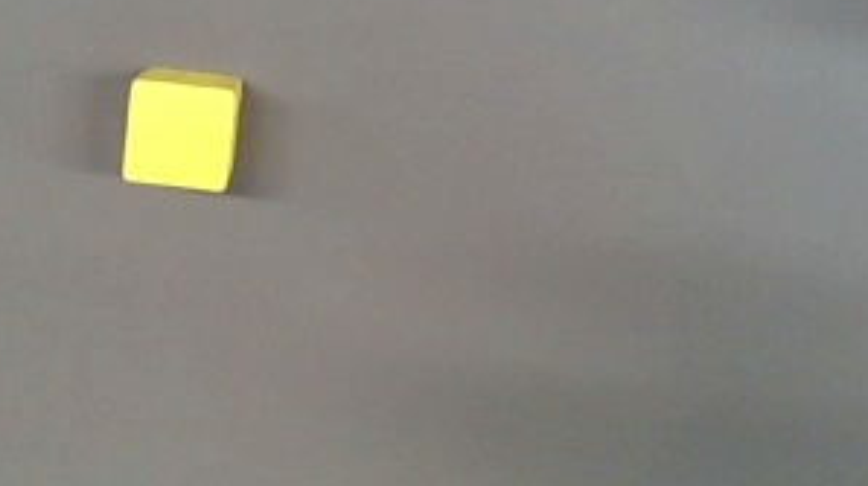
Confirm or deny: the block is wider than 1.4 inches. (yes/no)
yes
